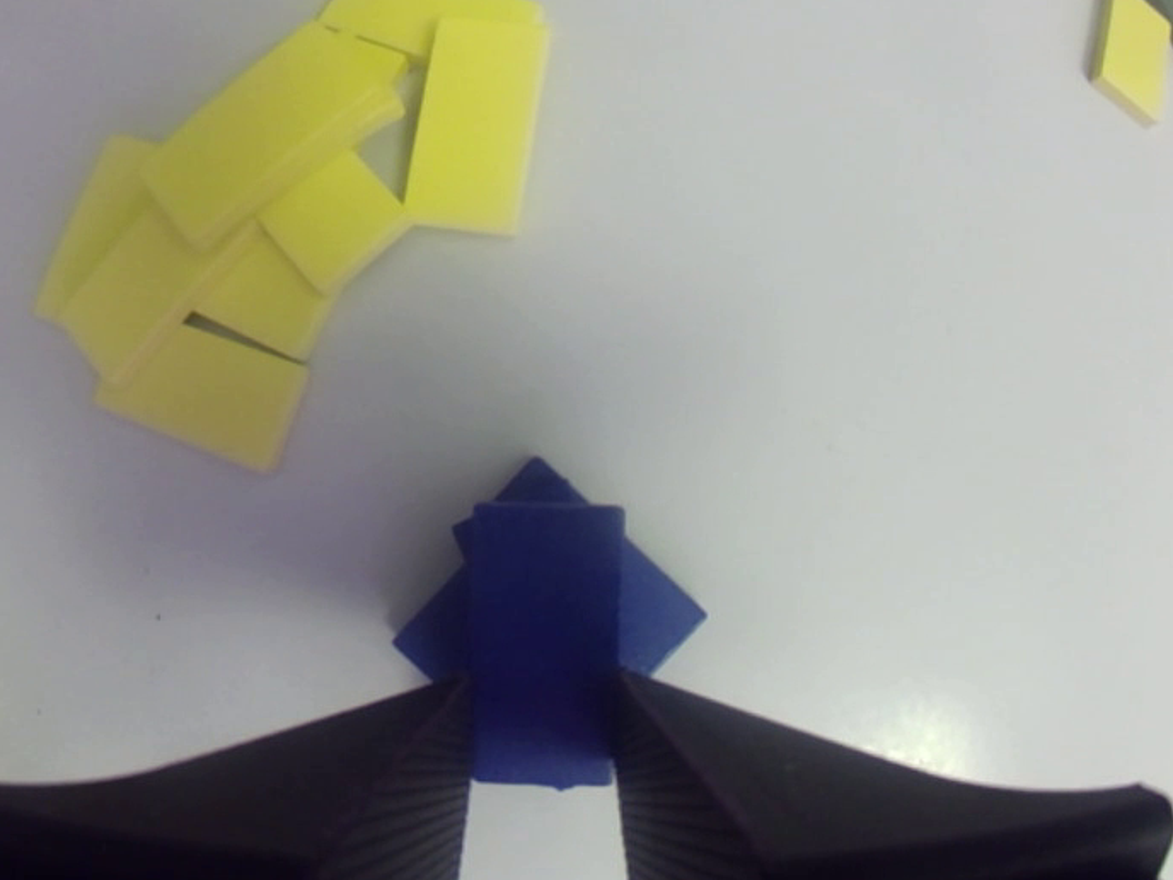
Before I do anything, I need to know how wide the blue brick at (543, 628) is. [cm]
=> 2.5 centimeters
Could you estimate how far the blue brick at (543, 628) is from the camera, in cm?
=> 13.1 centimeters
